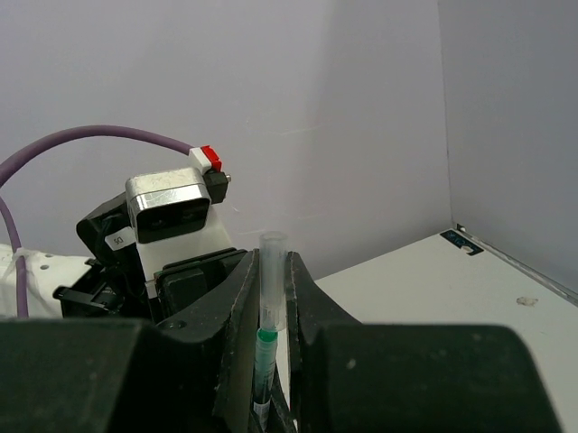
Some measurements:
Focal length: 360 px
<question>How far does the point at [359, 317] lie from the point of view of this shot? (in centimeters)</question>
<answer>67 centimeters.</answer>
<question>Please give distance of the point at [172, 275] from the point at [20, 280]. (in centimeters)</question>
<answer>20 centimeters.</answer>
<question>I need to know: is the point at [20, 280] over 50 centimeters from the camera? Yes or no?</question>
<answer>No.</answer>
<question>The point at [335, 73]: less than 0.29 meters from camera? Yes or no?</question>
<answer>No.</answer>
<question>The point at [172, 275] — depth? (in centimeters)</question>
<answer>21 centimeters.</answer>
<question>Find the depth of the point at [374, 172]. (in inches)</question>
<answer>31 inches.</answer>
